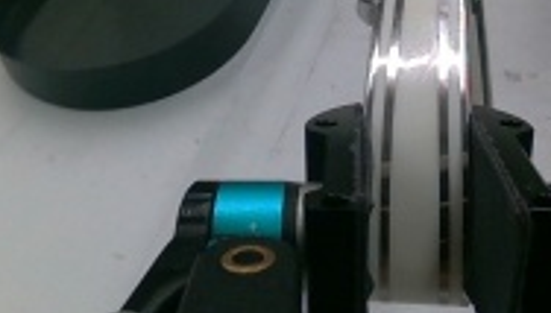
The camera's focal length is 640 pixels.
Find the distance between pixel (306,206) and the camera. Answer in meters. 0.079 m
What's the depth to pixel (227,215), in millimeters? 86 mm
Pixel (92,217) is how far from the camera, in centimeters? 29.7 cm
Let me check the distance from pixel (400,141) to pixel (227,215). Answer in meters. 0.026 m
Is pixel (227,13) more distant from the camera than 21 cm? Yes
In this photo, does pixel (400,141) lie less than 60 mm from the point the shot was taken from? No
